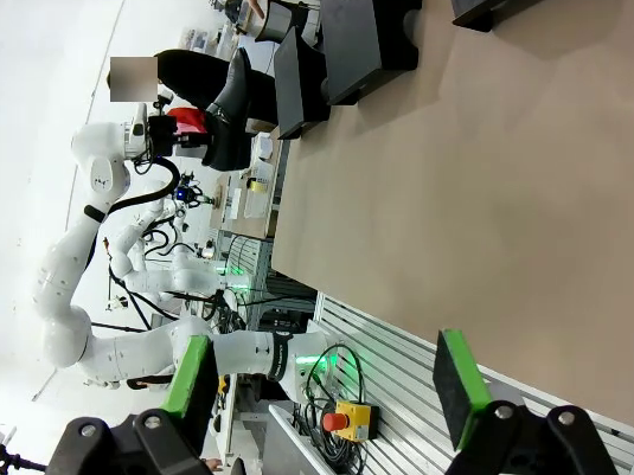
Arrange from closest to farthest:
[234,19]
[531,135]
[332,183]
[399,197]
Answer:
[531,135] → [399,197] → [332,183] → [234,19]

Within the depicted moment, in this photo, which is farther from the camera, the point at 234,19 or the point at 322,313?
the point at 234,19

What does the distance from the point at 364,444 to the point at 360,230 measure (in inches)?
18.30

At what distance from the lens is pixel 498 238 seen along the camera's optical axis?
0.414 metres

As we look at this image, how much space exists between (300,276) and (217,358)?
0.282m

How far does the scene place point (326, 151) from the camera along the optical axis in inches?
37.45

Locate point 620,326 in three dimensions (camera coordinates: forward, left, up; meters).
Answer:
(0.262, -0.228, -0.068)

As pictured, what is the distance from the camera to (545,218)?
0.355 meters

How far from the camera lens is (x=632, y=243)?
0.264m

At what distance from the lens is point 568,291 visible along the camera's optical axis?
31.9 centimetres

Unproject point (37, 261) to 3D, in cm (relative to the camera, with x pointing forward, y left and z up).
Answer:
(416.7, 317.1, -28.6)

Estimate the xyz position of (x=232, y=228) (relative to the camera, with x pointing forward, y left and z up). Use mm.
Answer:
(2673, 529, 59)

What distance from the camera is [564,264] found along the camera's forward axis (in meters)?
0.326

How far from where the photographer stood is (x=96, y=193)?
834mm

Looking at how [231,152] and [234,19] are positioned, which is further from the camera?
[234,19]

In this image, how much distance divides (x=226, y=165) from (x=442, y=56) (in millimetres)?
515

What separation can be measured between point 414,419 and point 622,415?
0.507 meters

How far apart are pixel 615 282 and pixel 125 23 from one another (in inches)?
233.68

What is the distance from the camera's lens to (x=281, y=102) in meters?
1.094

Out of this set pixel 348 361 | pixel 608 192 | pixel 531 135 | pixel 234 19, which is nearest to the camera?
pixel 608 192

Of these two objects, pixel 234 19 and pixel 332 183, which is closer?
pixel 332 183

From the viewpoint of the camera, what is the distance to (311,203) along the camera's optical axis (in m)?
1.002

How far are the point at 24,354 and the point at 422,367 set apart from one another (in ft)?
16.308
